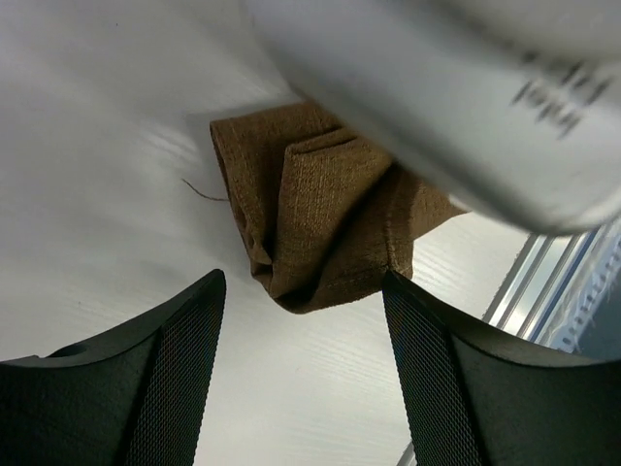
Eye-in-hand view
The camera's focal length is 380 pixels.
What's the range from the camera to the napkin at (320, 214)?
Around 14.5 cm
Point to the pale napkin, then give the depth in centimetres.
Pale napkin not visible
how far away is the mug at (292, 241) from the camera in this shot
Not in view
